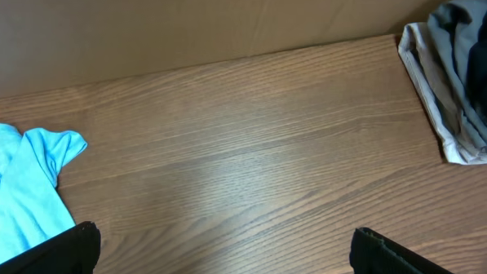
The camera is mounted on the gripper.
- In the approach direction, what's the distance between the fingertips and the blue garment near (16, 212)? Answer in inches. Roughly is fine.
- 8 in from the fingertips.
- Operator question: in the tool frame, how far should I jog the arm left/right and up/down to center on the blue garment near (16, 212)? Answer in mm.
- It's 291 mm left and 174 mm down in the gripper's frame.
